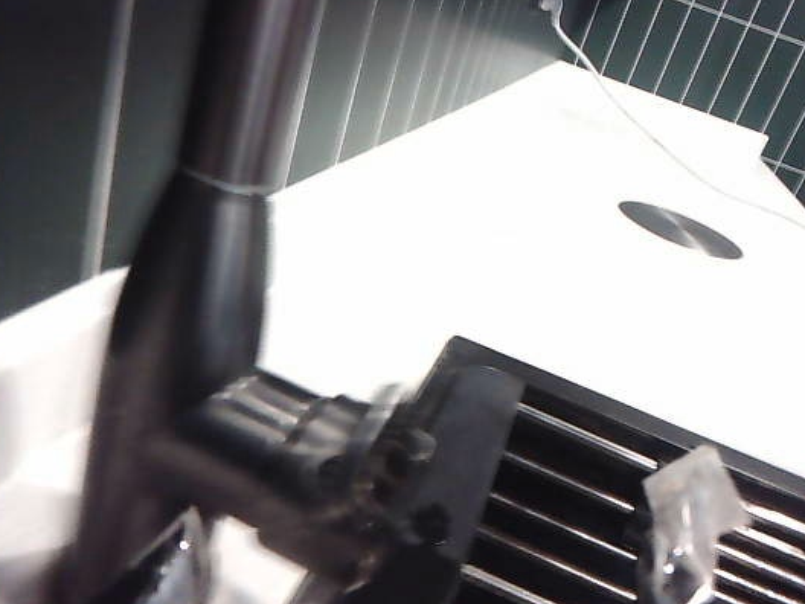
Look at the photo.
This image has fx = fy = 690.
the faucet at pixel (230, 217) lateral displacement from the fingertips (cm)	left 5
the faucet at pixel (230, 217) forward distance from tips along the tool axis (cm)	8
